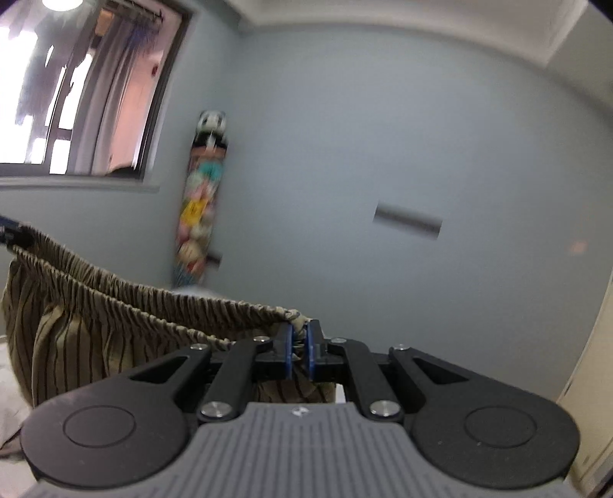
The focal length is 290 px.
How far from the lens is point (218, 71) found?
1.919 meters

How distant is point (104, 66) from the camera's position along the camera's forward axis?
1.741 metres

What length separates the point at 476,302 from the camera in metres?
1.531

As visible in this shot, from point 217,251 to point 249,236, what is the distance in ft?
1.067

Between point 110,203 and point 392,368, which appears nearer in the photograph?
point 392,368

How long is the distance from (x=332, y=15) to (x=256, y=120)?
1057mm

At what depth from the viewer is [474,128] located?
1474 mm

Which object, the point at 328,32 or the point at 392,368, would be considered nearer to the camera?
the point at 392,368

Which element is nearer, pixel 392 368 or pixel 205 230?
pixel 392 368

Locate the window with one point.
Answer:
[77,88]

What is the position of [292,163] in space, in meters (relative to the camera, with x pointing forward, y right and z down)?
(1.878, -0.076, -0.636)

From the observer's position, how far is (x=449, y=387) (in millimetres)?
60

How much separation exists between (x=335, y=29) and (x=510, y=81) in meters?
1.361

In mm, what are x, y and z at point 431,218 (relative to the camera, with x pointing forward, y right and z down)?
(1624, 778, -241)

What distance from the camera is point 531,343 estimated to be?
1399 millimetres

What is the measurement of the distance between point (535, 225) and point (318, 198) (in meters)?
1.467

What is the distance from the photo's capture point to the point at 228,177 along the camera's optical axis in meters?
2.046

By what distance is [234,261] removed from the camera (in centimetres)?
208.2
